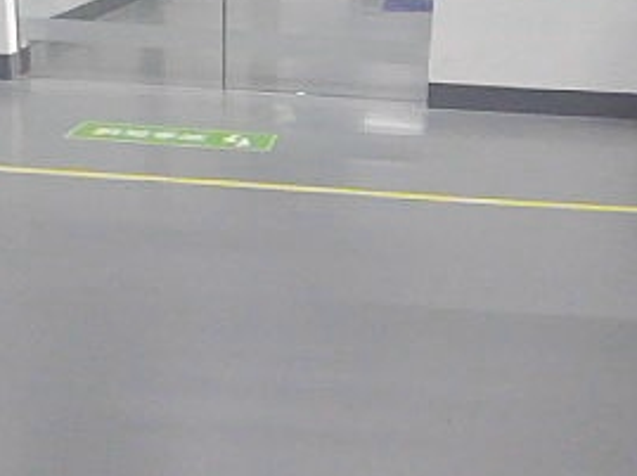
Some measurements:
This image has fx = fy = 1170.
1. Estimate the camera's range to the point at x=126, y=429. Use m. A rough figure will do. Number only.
2.2
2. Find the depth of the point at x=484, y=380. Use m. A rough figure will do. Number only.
2.4
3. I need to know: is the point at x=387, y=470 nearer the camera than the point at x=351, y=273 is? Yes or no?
yes
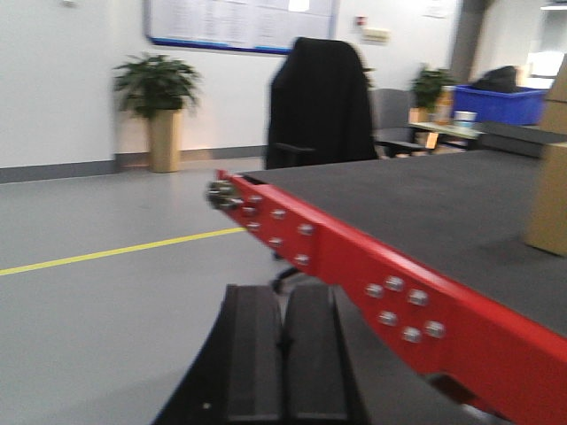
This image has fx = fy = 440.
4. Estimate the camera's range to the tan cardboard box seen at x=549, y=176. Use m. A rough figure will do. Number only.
0.6
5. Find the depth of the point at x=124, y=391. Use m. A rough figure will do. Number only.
1.4
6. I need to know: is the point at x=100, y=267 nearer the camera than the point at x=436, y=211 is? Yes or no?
no
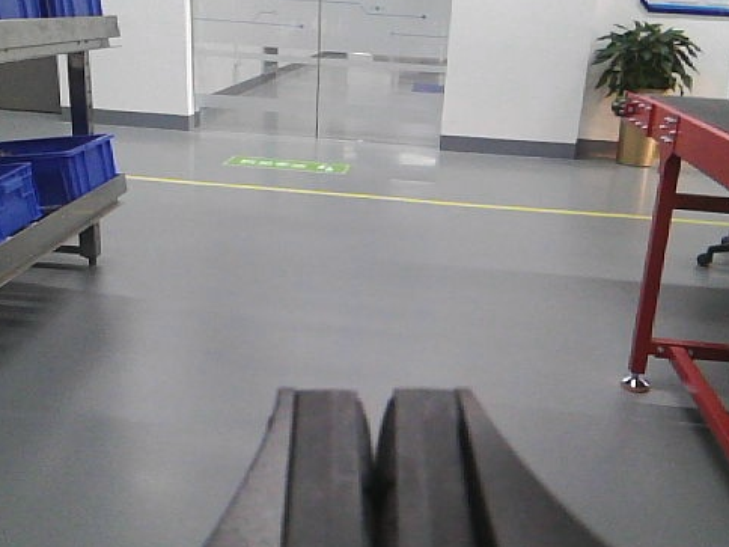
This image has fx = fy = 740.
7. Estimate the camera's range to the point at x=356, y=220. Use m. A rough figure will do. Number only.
3.5
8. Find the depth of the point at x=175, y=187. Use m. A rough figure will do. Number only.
4.0
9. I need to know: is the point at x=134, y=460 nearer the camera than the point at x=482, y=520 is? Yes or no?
no
